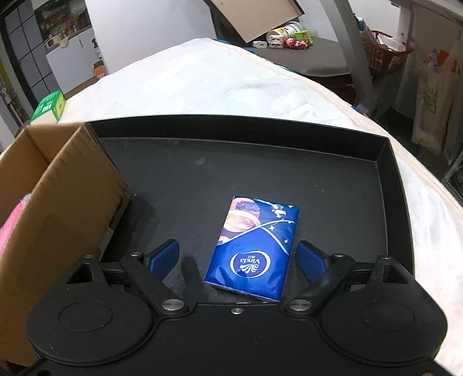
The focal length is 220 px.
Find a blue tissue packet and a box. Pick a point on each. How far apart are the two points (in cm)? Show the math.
Blue tissue packet: pixel (249, 260), depth ≈ 12.1 cm
Box: pixel (77, 189), depth ≈ 11.6 cm
Offset across the image ≈ 12.1 cm
Depth offset = 12.1 - 11.6 = 0.5 cm
Straight-line distance = √(offset across the image² + depth offset²) = √(12.1² + 0.5²) = 12.1 cm
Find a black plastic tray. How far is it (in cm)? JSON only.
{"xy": [184, 166], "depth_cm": 20.3}
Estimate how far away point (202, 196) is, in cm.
17.9
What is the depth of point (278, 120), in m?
0.183
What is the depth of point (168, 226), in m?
0.166
